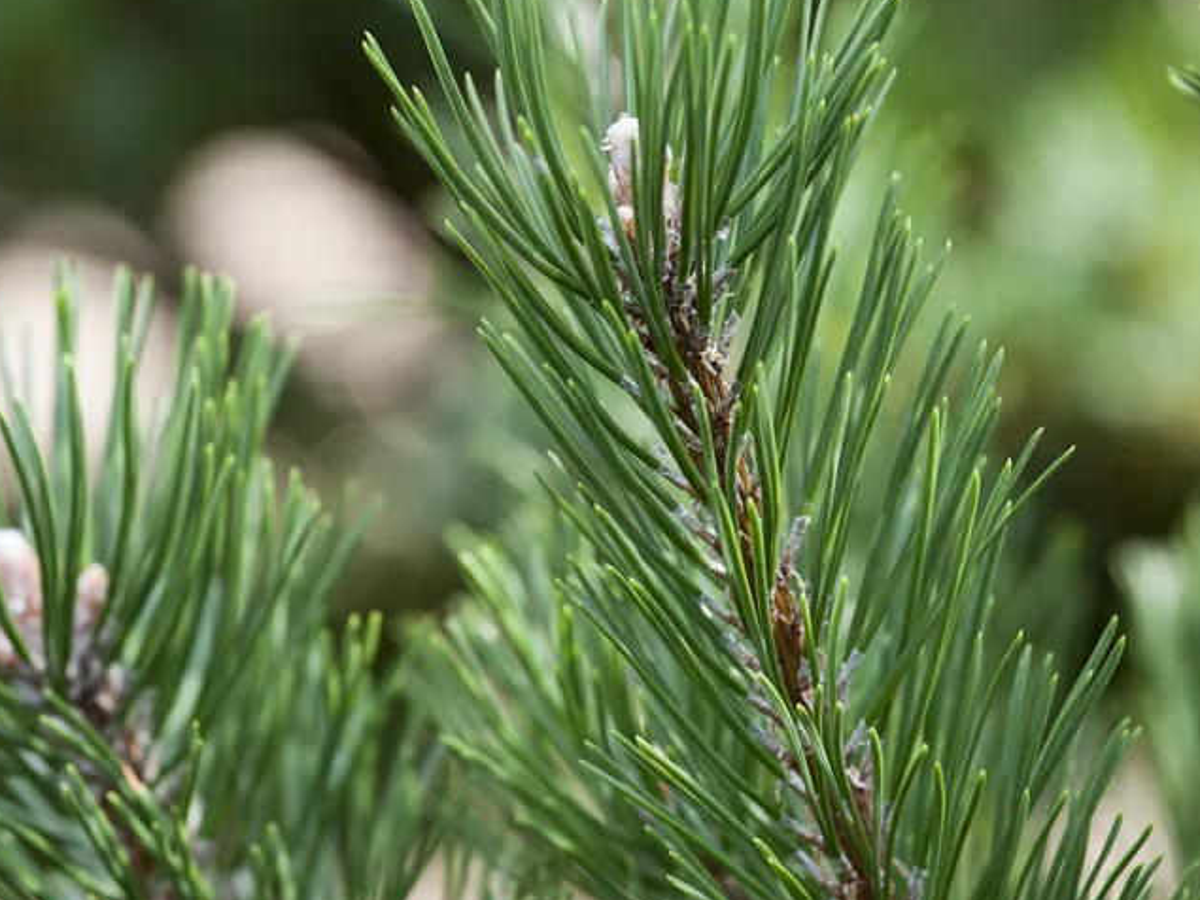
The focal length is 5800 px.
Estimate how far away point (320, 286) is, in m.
3.827
